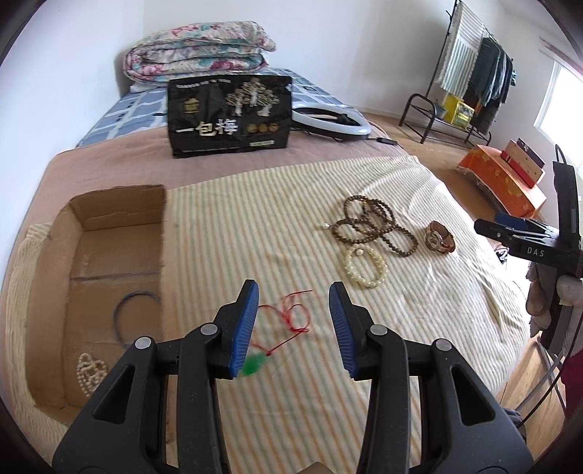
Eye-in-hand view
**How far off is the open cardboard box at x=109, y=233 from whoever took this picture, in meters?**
It's about 0.228 meters away.

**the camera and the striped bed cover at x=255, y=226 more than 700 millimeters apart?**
No.

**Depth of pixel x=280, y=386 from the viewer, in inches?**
Approximately 6.6 inches.

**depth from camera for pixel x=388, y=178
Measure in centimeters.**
41.5 centimeters.

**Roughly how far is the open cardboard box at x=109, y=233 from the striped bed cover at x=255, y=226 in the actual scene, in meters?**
Somewhere around 0.207 meters.

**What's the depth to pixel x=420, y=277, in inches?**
Looks like 10.7 inches.

